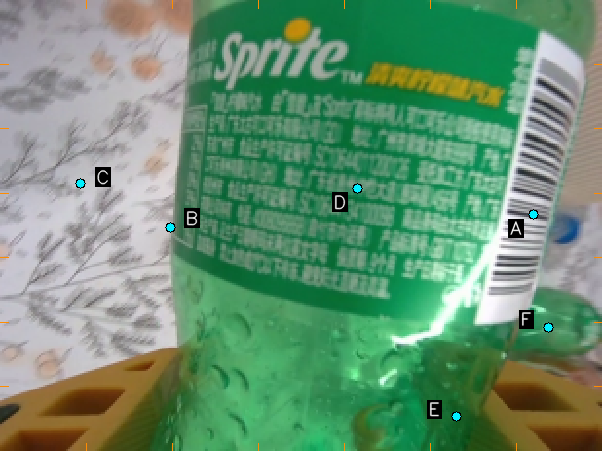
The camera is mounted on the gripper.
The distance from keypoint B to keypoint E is 8 inches.
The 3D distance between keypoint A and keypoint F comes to 12 inches.
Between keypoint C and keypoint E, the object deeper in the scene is keypoint C.
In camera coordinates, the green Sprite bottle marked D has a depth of 2 inches.
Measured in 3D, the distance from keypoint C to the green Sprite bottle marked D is 9 inches.
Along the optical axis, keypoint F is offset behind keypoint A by 10 inches.
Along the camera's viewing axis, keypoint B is 10 inches out.
